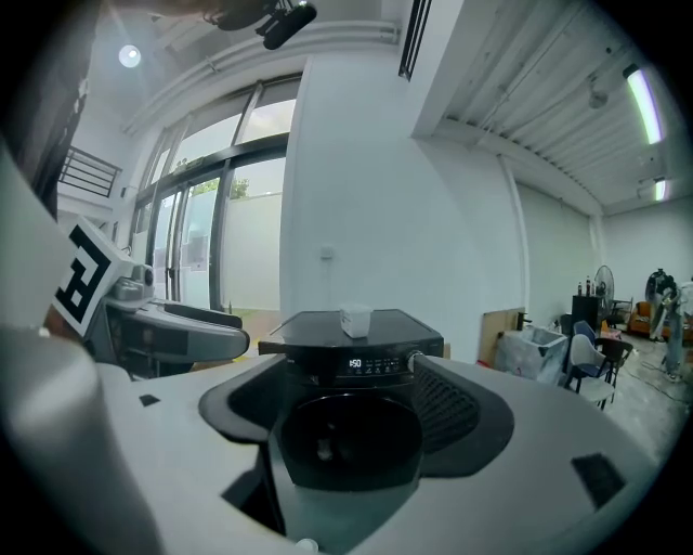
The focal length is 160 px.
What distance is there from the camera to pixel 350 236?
1.239m

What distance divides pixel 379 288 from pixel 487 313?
3.457ft

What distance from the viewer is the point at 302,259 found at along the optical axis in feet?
4.080

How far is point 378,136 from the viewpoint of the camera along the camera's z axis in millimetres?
1234

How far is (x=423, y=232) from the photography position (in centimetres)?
122.0

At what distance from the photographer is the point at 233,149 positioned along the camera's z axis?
151.1 centimetres

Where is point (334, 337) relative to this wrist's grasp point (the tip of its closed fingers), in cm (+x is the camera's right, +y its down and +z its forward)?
(-3.4, 14.7, 41.1)

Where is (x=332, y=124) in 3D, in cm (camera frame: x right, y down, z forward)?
(-13.2, -148.7, 124.8)

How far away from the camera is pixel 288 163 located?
1238 mm

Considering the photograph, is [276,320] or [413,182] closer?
[413,182]

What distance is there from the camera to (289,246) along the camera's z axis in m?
1.229

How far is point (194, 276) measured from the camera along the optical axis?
62.08 inches

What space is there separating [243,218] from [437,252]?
6.472 feet

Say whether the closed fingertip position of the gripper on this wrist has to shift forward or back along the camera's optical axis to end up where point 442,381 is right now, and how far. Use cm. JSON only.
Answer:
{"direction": "back", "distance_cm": 5.0}

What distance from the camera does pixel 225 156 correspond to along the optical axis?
1.511 meters

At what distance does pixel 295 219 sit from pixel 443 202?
1260 mm

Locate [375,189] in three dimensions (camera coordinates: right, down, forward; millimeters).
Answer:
(235, -716, 1234)

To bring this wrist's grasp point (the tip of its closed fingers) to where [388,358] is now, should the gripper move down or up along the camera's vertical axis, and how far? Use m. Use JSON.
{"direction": "down", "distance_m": 0.184}

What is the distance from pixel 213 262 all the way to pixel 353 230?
5.173 feet

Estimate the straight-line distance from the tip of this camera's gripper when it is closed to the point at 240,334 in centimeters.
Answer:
8.8

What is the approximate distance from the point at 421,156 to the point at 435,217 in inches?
23.94

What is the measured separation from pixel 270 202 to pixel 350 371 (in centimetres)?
176.8

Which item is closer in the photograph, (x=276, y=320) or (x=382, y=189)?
(x=382, y=189)

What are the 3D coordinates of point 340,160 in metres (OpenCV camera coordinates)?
(-0.051, -1.003, 1.244)

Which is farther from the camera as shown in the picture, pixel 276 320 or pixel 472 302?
pixel 276 320
